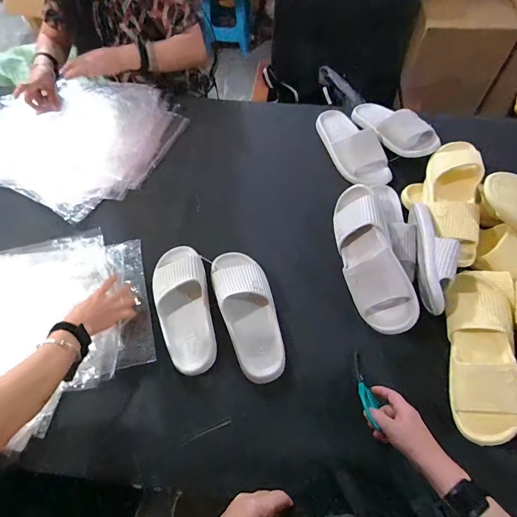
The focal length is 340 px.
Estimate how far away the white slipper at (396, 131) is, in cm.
88.7
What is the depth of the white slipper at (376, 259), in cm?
68.6
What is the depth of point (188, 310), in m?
0.645
